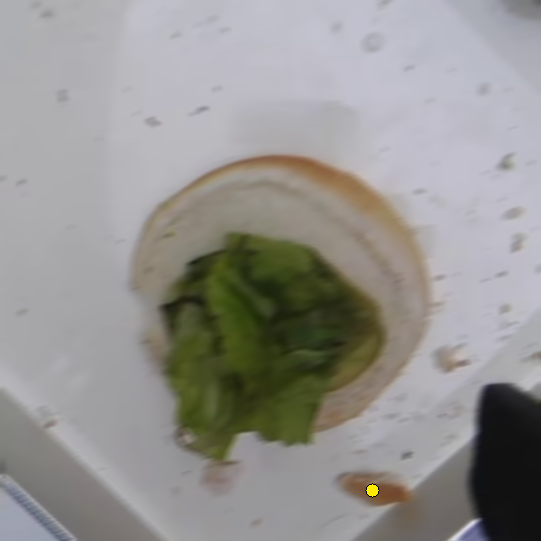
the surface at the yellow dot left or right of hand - Right
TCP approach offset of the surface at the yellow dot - 9.1 centimeters
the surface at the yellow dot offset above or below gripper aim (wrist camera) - Down 9.1 centimeters
